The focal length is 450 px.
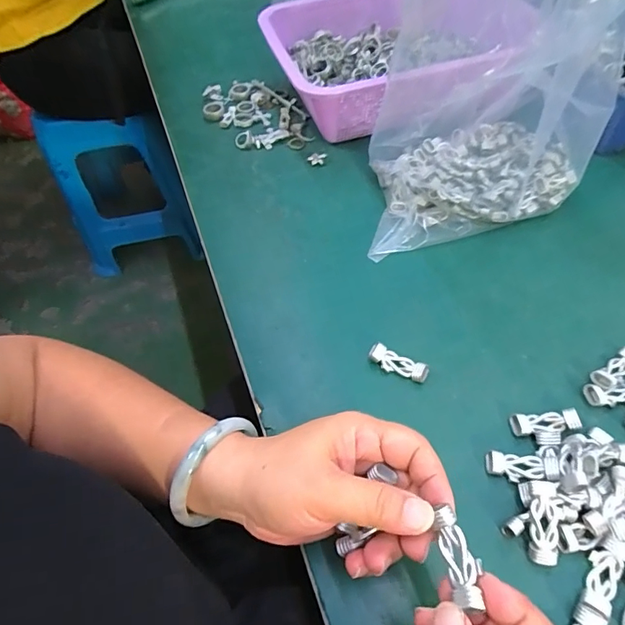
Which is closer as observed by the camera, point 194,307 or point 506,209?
point 506,209

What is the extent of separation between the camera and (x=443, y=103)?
0.441 meters

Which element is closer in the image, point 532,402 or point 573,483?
point 573,483

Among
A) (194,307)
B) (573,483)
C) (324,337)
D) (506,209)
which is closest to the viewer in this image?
(573,483)

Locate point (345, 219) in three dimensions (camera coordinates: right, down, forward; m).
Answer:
(0.033, -0.092, 0.441)

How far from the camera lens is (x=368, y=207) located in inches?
17.64

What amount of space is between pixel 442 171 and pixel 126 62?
68.0 cm

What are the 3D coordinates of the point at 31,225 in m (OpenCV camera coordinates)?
(-0.901, -0.278, 1.439)

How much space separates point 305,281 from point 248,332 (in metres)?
0.069

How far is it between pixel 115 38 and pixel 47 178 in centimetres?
80.0

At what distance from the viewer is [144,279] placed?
133.6 cm

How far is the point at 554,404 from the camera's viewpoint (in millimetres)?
319

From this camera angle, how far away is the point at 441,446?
0.308 m

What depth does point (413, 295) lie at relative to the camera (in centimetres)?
38.6

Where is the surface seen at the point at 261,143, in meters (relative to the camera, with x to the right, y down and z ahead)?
(-0.059, -0.194, 0.512)

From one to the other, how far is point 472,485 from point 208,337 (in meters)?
1.064

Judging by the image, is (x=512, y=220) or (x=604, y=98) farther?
(x=512, y=220)

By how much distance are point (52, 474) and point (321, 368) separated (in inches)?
7.42

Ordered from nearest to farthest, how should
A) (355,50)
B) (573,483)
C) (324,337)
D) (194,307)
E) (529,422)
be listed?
(573,483) → (529,422) → (324,337) → (355,50) → (194,307)

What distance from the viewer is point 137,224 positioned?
4.059ft

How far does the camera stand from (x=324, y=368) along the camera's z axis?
34.9cm

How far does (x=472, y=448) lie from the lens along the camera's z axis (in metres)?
0.305

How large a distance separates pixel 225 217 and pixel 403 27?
0.370 m
